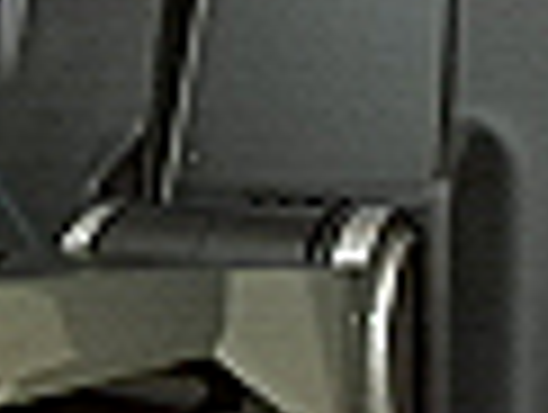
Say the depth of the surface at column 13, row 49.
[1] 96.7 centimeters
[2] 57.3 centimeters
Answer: [2]
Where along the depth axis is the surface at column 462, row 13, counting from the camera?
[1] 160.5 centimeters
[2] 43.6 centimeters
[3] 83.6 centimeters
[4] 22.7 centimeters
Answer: [2]
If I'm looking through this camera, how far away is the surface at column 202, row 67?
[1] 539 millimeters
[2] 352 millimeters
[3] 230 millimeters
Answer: [1]
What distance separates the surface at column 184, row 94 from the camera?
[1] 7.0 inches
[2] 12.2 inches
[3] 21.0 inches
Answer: [3]
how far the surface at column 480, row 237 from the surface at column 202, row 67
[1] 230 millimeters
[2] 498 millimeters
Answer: [1]
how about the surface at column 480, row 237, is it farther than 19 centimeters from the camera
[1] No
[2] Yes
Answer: [2]
